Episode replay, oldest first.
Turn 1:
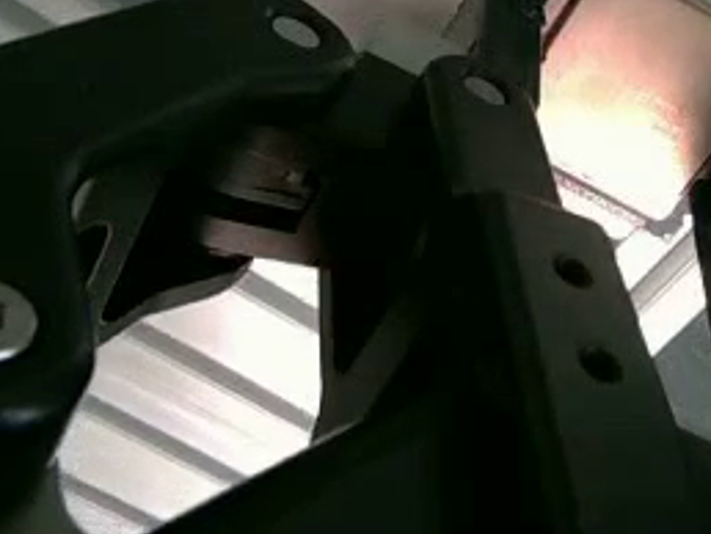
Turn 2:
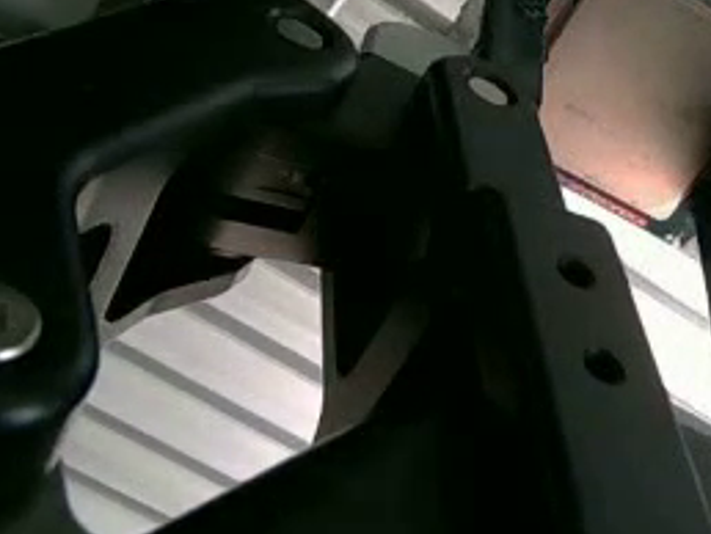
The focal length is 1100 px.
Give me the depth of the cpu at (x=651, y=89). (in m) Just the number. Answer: 0.143
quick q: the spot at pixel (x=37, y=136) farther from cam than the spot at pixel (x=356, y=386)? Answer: No.
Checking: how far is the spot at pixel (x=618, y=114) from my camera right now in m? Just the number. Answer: 0.146
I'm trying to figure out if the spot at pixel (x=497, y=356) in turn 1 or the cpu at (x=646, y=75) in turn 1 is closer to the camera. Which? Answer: spot at pixel (x=497, y=356) in turn 1
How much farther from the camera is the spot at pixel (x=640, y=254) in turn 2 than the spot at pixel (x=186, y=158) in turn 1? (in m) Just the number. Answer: 0.304
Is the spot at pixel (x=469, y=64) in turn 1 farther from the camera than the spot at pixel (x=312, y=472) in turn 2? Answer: Yes.
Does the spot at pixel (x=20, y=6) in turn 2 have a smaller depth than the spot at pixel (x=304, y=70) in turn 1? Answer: No.
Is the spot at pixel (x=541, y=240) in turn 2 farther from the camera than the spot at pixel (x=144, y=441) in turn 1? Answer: No.
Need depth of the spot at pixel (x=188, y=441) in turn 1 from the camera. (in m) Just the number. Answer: 0.408
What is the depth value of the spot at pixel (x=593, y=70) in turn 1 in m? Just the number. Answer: 0.144
